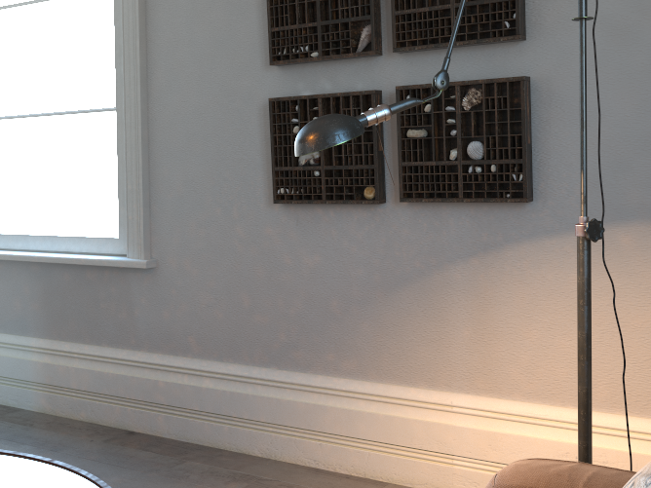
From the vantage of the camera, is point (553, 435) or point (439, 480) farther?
point (439, 480)

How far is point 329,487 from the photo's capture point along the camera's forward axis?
10.5 feet

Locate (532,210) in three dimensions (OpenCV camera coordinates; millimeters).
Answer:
(692, -112, 2919)

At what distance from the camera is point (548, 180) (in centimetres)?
288

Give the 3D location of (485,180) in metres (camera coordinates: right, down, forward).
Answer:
(0.54, -0.21, 2.93)

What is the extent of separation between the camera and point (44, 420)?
160 inches

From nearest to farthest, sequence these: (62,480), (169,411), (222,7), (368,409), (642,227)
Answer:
(62,480)
(642,227)
(368,409)
(222,7)
(169,411)

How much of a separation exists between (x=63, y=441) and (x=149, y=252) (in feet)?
2.93

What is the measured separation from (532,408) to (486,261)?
20.2 inches

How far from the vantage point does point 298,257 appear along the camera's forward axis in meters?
3.42

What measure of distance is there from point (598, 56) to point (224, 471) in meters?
2.03

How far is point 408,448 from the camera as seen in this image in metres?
3.19

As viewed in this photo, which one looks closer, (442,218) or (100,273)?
(442,218)

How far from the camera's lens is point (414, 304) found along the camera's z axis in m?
3.17

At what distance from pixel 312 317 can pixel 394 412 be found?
487 mm

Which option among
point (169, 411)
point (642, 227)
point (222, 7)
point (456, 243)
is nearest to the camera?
point (642, 227)

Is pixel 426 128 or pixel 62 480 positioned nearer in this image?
pixel 62 480

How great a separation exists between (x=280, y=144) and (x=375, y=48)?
1.78 ft

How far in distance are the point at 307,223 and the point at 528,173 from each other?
36.0 inches

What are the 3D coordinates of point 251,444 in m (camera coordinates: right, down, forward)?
(-0.30, 0.82, 3.55)

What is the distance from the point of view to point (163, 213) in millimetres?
3767

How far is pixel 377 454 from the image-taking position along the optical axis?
325 cm

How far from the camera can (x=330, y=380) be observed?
3367 mm
